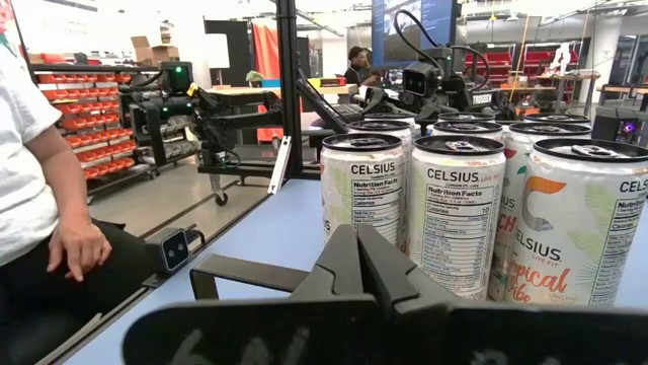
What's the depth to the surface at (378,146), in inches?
8.4 inches
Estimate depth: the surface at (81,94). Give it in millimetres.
3028 millimetres
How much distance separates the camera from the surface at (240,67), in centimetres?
445.0 centimetres
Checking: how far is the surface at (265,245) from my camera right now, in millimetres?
562 millimetres
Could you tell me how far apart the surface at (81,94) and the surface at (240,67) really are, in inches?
76.8 inches
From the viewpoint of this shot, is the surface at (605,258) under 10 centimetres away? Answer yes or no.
no
